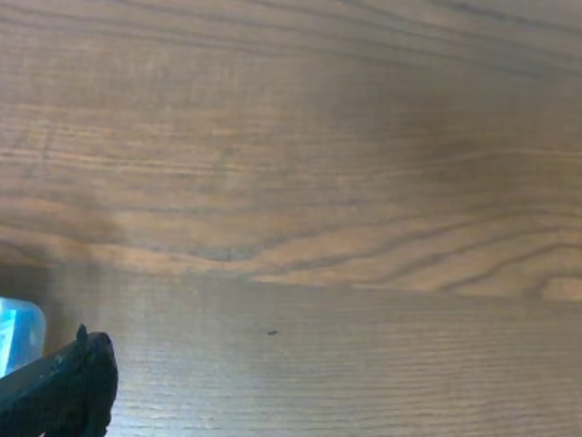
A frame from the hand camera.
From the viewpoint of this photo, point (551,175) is 36.8 centimetres away.
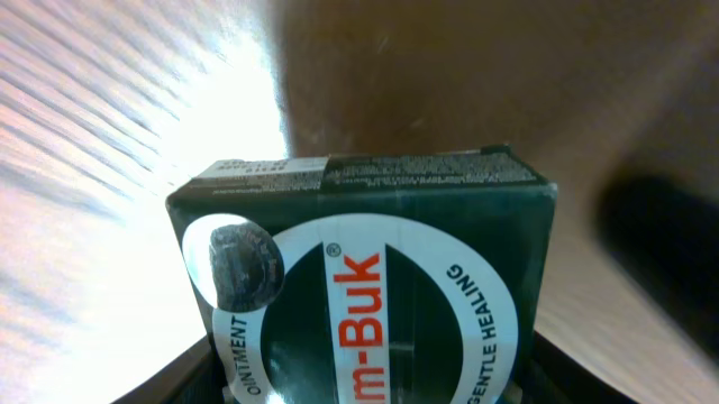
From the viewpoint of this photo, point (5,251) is 12.5 centimetres away.
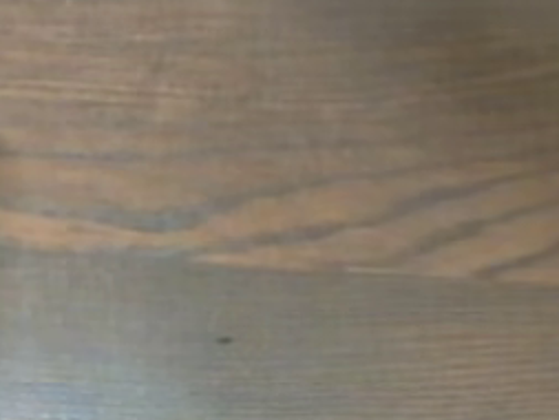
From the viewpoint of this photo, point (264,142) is 37.3 centimetres away.
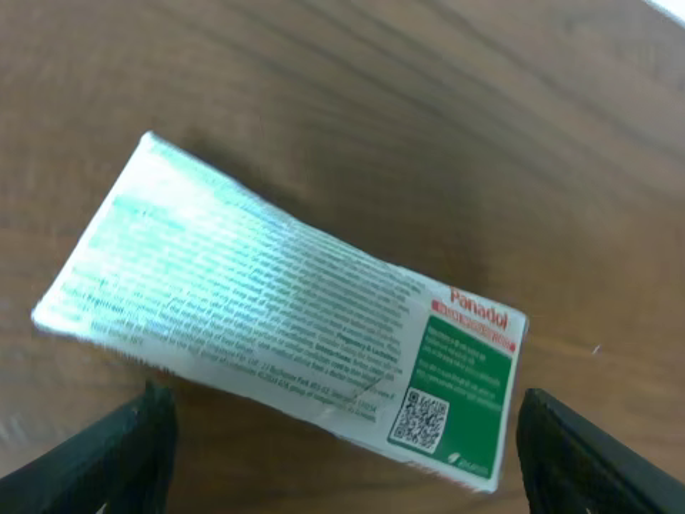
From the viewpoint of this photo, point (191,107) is 15.2 centimetres away.
